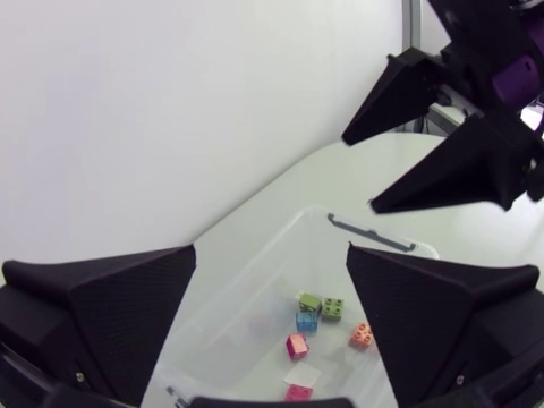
Given point (243, 164) and the open container at (247, 306), return the one farther from the camera.
Answer: point (243, 164)
which is nearer, point (144, 172) or the white brick at (304, 374)
Answer: the white brick at (304, 374)
how far away is point (274, 102) from the camera in this shot
Answer: about 61.4 cm
How far is point (384, 282) from where the picture was taken?
Answer: about 7.8 cm
